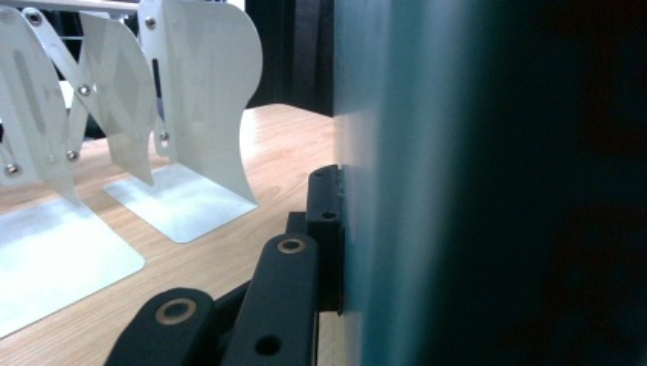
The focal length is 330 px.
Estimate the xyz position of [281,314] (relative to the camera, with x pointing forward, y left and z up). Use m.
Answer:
(0.060, 0.007, -0.024)

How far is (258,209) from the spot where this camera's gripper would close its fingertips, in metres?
0.212

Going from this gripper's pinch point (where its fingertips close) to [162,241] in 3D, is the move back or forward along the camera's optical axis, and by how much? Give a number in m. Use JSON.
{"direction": "forward", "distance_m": 0.147}

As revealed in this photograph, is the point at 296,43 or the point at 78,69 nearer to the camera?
the point at 78,69

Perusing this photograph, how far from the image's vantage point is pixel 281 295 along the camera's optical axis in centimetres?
6.5

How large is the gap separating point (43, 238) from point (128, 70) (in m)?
0.142

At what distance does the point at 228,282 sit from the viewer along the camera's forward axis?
0.744ft

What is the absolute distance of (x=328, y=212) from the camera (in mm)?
97

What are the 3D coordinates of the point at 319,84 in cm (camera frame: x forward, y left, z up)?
(153.4, 1.2, 45.6)

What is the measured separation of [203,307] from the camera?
6.4 centimetres

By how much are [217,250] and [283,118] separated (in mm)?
369

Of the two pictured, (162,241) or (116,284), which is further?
(162,241)

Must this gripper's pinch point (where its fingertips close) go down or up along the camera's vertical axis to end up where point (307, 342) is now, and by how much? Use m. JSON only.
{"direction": "down", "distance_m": 0.020}

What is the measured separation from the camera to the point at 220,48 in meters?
0.283

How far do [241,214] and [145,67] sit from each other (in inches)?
5.52

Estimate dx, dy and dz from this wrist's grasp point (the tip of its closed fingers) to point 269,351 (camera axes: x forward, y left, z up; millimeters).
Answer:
(-57, 20, -22)

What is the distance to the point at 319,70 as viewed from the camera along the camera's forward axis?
151.2cm

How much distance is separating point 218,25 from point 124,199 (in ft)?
0.588

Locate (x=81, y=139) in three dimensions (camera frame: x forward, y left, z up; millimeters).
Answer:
(301, 221, 40)

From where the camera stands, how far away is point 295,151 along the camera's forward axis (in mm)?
449

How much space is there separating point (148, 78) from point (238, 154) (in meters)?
0.101

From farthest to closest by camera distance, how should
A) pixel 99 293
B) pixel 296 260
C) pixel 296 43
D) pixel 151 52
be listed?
pixel 296 43, pixel 151 52, pixel 99 293, pixel 296 260

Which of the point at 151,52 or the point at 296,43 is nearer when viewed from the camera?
the point at 151,52

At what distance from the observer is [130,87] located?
0.845ft

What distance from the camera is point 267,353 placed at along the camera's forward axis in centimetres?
5.6

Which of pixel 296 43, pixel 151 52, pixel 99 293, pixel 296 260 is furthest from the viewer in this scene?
pixel 296 43

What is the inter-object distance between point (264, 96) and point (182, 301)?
1.468 meters
